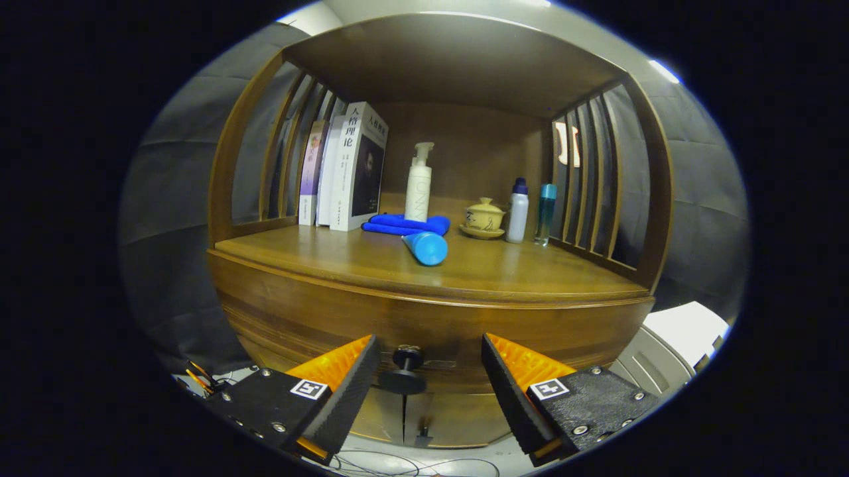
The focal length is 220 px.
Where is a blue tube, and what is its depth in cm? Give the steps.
Pixel: (426, 248)
Endpoints: (413, 256), (442, 236)
Size in pixels = √((442 - 413)² + (256 - 236)²) = 35 px
Real size ≈ 3.5 cm
Depth = focal length × real size / size in pixels = 220 × 3.5 / 35 = 22.0 cm
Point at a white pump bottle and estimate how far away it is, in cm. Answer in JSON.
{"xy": [419, 185], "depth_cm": 37.8}
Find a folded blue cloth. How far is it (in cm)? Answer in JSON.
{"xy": [406, 224], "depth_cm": 35.4}
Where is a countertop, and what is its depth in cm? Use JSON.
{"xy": [517, 275], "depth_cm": 19.3}
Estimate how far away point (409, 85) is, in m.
0.338
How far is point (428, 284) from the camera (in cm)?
15.8
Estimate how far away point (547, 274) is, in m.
0.202
